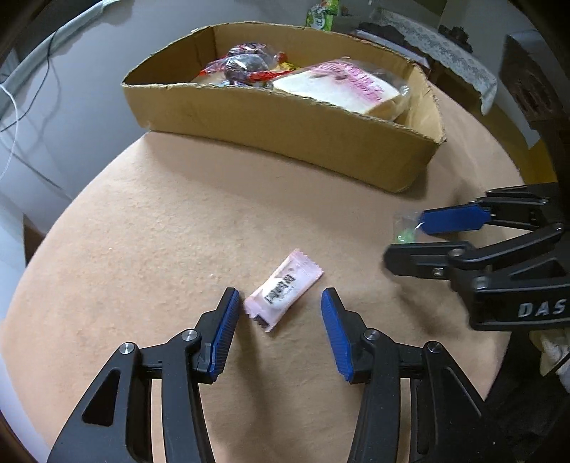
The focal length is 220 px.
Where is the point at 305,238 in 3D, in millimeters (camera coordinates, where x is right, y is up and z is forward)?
(15, -1, 135)

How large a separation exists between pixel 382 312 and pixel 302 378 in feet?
0.205

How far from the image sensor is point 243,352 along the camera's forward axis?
109 millimetres

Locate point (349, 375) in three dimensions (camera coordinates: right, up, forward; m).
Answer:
(0.024, -0.050, 0.064)

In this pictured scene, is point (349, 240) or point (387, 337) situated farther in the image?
point (349, 240)

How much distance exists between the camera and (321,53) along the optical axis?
0.182m

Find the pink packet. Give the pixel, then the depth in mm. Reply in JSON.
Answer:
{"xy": [283, 294], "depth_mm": 119}

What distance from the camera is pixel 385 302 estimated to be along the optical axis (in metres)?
0.122

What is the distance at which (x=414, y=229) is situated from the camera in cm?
14.1

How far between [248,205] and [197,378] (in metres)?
0.107

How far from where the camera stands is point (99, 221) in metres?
0.131

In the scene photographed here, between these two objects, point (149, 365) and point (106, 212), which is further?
point (106, 212)

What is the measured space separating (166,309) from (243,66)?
0.200m

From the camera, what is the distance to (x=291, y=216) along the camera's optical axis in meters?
0.140

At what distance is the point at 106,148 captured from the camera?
1.356 feet

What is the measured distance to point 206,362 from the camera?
0.212ft

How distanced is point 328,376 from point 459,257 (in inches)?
3.69

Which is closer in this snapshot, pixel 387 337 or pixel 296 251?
pixel 387 337
